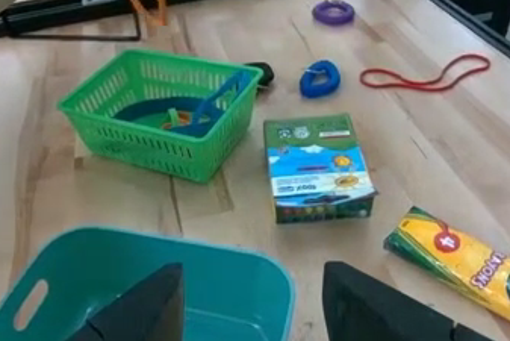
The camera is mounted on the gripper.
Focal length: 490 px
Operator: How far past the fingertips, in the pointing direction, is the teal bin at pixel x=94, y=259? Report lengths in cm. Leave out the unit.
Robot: 18.0
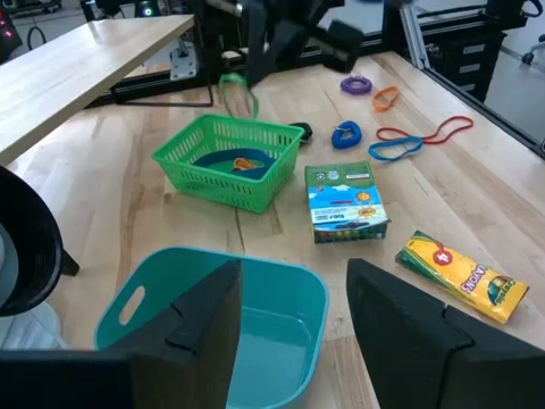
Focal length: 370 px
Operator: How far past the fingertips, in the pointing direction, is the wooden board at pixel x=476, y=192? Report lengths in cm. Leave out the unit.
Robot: 28.0
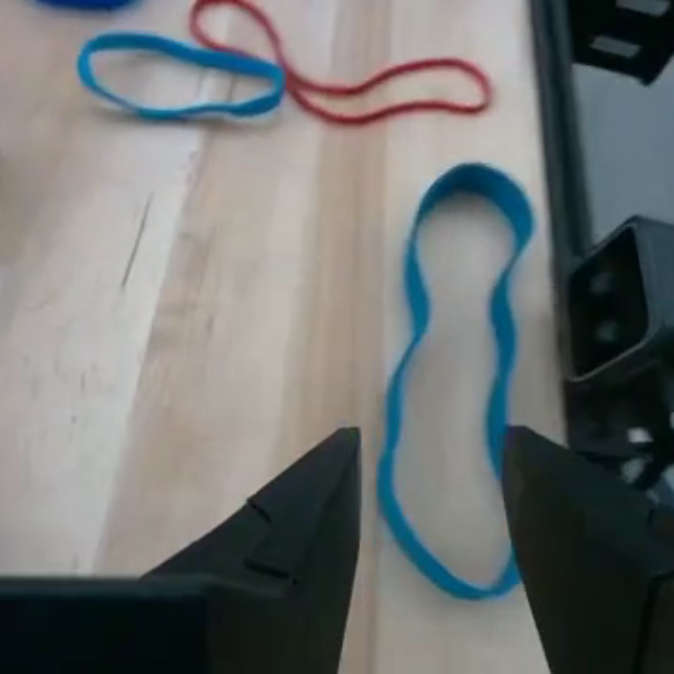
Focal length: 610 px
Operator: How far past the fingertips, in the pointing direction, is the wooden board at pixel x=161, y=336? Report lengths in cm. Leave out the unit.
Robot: 8.0
